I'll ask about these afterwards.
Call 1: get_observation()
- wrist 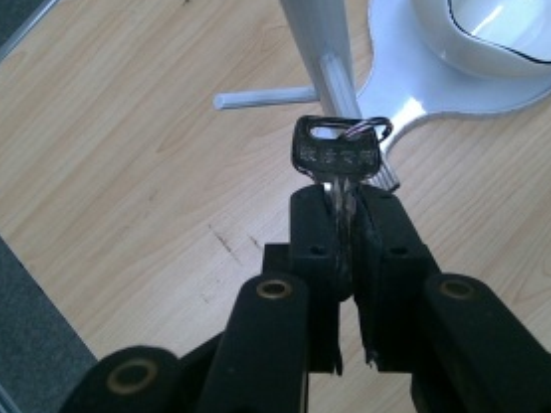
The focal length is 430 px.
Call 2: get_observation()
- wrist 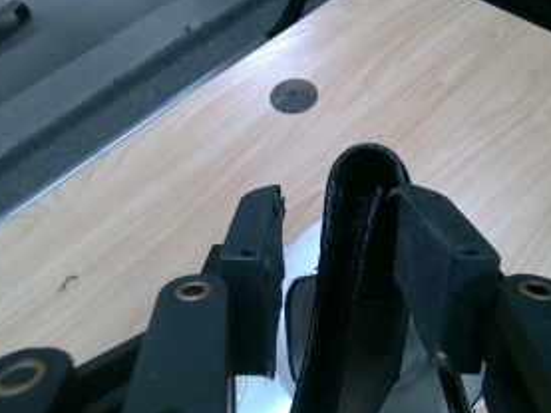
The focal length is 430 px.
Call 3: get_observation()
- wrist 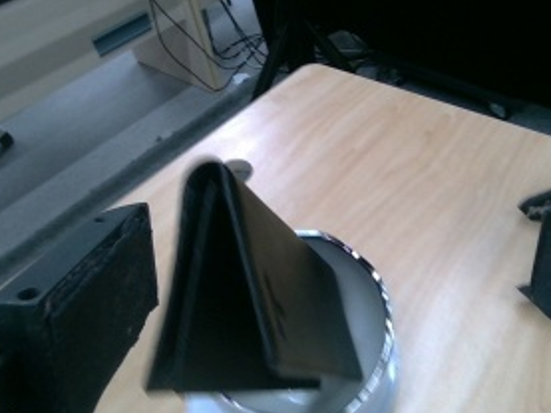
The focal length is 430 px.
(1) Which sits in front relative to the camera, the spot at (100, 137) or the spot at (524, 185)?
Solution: spot at (524, 185)
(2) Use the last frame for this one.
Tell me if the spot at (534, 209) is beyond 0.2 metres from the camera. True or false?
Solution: True.
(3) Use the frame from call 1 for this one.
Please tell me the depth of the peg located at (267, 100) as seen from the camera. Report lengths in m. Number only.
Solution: 0.202
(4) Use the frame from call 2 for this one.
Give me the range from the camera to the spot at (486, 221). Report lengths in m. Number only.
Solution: 0.342
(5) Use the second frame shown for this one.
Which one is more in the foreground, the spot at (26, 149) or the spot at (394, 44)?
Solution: spot at (394, 44)
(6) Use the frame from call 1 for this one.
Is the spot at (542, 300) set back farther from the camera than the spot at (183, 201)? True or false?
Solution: False.
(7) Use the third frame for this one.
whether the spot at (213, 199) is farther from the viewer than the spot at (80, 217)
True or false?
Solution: False.
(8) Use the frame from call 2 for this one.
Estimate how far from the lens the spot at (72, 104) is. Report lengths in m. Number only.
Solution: 1.339
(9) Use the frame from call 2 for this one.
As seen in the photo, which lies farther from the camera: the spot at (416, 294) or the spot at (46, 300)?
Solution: spot at (46, 300)
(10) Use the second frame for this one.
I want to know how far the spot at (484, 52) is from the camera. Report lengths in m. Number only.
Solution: 0.435
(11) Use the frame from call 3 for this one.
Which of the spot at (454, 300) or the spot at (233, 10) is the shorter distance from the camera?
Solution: spot at (454, 300)
